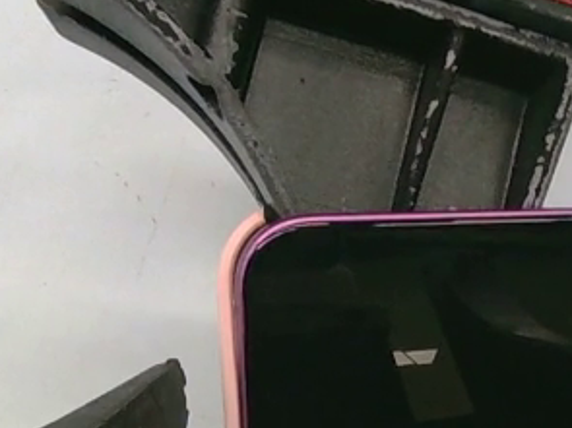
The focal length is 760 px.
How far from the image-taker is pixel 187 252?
0.395 meters

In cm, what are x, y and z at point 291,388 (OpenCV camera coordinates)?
(0.1, 2.8, 12.2)

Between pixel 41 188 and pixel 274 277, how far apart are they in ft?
1.243

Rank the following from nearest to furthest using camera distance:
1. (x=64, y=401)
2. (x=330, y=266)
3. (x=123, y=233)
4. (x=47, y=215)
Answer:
(x=330, y=266) < (x=64, y=401) < (x=123, y=233) < (x=47, y=215)

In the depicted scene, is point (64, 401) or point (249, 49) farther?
point (64, 401)

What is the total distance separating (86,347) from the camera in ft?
1.314

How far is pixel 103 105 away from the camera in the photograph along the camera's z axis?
48.0cm

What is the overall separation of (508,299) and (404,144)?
0.122ft

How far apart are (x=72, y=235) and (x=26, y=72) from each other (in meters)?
0.146

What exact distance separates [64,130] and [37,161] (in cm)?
2.4

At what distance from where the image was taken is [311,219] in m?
0.124

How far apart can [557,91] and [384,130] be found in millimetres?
33

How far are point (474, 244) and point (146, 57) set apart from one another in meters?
0.075

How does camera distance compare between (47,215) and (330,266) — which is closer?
(330,266)

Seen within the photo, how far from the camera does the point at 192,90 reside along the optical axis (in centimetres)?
14.0

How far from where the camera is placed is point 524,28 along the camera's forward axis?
5.21 inches

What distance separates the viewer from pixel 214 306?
1.216 ft

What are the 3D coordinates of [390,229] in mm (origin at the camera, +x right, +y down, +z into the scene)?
(17, 3, 124)

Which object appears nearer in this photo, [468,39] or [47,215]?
[468,39]

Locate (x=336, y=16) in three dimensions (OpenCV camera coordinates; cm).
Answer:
(0.9, -3.5, 13.7)

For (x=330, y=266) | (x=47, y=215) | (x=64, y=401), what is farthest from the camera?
(x=47, y=215)

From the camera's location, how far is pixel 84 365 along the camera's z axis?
1.298ft

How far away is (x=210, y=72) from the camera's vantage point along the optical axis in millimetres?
134
